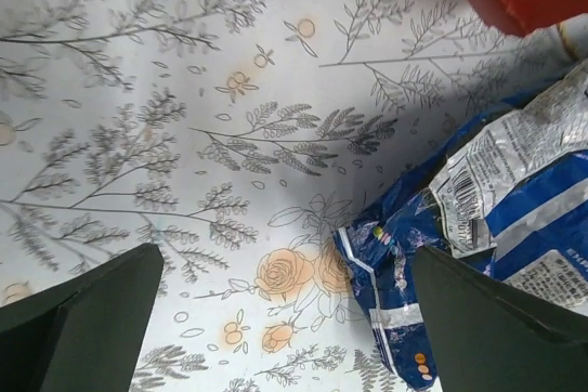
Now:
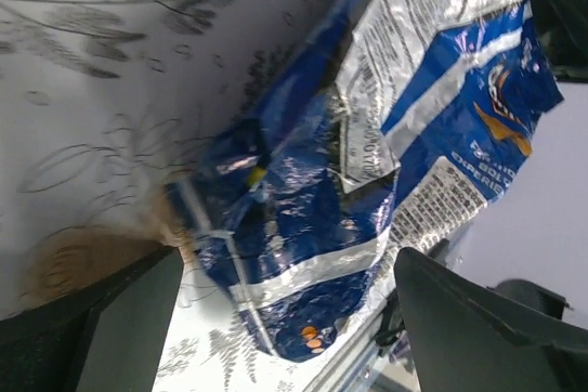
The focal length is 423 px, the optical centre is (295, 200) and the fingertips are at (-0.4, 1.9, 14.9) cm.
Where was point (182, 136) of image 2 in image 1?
[352, 210]
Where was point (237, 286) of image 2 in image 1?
[374, 310]
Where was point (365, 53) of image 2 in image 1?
[466, 169]
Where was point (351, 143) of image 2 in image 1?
[449, 223]
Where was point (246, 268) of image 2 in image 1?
[380, 297]
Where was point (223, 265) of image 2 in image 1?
[367, 294]
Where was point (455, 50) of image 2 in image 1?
out of view
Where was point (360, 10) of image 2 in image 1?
[459, 145]
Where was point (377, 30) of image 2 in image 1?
[481, 155]
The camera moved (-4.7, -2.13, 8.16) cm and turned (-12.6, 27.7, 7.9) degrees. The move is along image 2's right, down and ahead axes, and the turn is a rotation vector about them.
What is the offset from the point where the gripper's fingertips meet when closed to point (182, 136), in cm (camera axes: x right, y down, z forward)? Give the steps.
Same point in image 1: (352, 210)
Lens distortion: small
With the camera's turn undone = (352, 210) rotated by (12.6, -27.7, -7.9) degrees = (134, 119)
Shift in x = 134 - 182 = -48 px
Pixels from centre = 134 - 295 = -161 px
Depth = (focal length × move right - pixels from centre × move ahead) / shift = (423 × (-4.7) - (-161) × 8.16) / (-48) = (-1988.1 - (-1313.76)) / (-48) = -674.34 / (-48) = 14.0 cm
Right of the camera = (x - centre x) × depth / focal length = (182 - 295) × 14.0 / 423 = -3.7 cm
Down from the camera = (y - centre y) × depth / focal length = (136 - 200) × 14.0 / 423 = -2.1 cm
Offset = (right, down, depth) - fingertips = (-3.7, -2.1, 14.0) - (-0.4, 1.9, 14.9) = (-3.3, -4.0, -0.9) cm
Would the fingertips close on that exact spot? no
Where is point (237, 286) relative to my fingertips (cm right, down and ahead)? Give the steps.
Same point in image 1: (374, 310)
Lens distortion: small
With the camera's turn undone = (374, 310) rotated by (12.6, -27.7, -7.9) degrees = (173, 217)
Shift in y = 217 - 286 = -69 px
Pixels from centre = 217 - 200 = 17 px
Depth = (focal length × move down - pixels from centre × move ahead) / shift = (423 × (-2.13) - 17 × 8.16) / (-69) = (-900.99 - 138.72) / (-69) = -1039.71 / (-69) = 15.1 cm
Right of the camera = (x - centre x) × depth / focal length = (237 - 295) × 15.1 / 423 = -2.1 cm
Down from the camera = (y - centre y) × depth / focal length = (286 - 200) × 15.1 / 423 = 3.1 cm
Offset = (right, down, depth) - fingertips = (-2.1, 3.1, 15.1) - (-0.4, 1.9, 14.9) = (-1.7, 1.2, 0.2) cm
Would the fingertips close on that exact spot? yes
